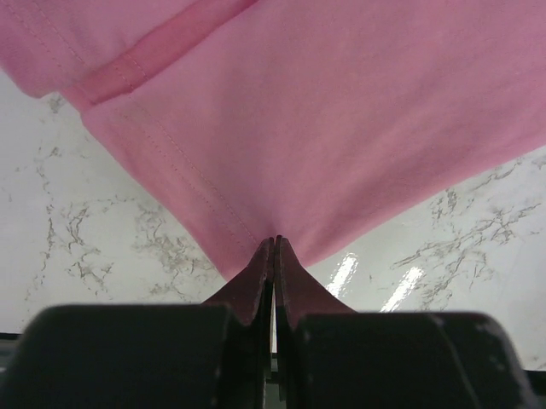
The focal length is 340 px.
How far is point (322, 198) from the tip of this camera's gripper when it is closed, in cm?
3.1

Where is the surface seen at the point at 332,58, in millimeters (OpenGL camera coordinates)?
(20, 54, -122)

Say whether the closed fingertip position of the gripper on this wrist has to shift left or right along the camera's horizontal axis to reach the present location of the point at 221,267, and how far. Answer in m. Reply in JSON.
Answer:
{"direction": "left", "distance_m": 0.027}

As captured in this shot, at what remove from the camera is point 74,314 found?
35mm

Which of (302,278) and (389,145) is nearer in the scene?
(302,278)

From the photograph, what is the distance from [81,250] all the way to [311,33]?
141mm

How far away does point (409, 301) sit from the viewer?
0.216 meters

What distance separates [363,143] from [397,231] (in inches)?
2.42

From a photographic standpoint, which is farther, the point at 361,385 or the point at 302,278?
the point at 302,278

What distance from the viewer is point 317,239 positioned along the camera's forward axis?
0.164 meters

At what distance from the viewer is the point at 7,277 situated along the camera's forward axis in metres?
0.162

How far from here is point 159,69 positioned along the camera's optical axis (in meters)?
0.118

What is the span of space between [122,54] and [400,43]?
10.0 cm

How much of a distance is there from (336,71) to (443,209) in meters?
0.097

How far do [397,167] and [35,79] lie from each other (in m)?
0.143

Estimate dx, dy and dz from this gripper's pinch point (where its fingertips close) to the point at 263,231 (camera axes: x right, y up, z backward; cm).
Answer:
(-0.5, 0.7, -0.7)

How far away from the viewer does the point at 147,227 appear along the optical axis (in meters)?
0.157

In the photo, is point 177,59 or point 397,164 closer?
point 177,59

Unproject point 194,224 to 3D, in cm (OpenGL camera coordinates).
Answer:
(-3.8, -0.8, -15.2)

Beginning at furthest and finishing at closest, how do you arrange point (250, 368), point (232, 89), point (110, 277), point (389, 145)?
point (110, 277) → point (389, 145) → point (232, 89) → point (250, 368)

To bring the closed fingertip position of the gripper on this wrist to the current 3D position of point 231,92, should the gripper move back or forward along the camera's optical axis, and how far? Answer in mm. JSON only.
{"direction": "back", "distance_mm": 26}

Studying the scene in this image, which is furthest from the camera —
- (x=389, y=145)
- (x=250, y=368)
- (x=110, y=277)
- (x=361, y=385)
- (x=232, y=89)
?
(x=110, y=277)

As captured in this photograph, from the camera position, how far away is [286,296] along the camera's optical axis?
0.087 metres

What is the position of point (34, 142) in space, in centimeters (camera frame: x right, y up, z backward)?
(-9.4, 2.4, -12.8)

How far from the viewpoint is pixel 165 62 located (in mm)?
117

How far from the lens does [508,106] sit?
0.467 ft

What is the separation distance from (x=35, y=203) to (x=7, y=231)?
22mm
